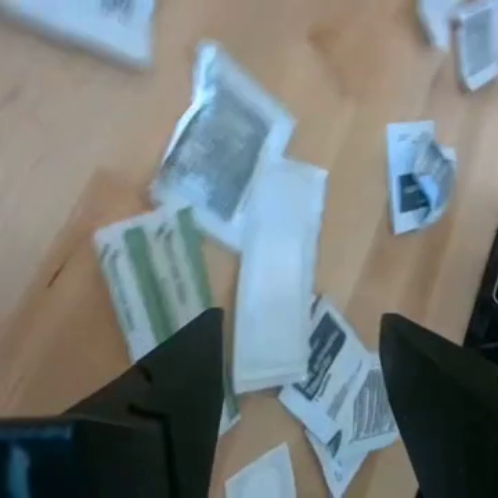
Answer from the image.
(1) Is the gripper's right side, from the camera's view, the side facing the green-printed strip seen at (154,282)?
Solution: No.
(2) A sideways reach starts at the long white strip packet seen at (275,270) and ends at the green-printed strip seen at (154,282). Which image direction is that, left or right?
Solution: Left.
